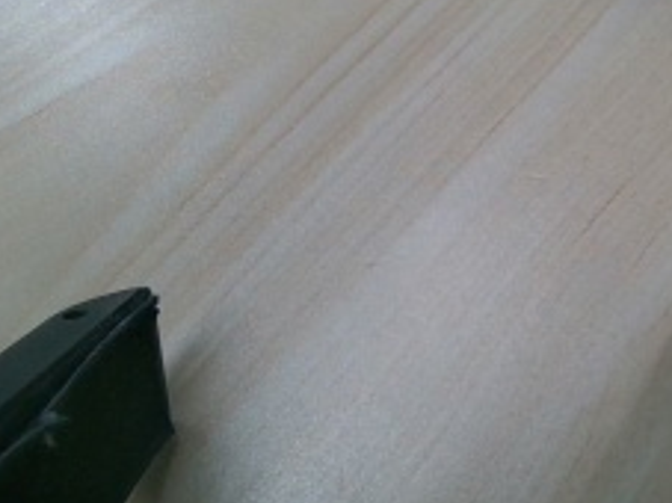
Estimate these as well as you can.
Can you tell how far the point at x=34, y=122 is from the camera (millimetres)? 130
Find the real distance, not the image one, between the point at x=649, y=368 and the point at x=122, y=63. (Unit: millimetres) 114
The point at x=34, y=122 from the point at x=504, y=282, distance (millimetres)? 93
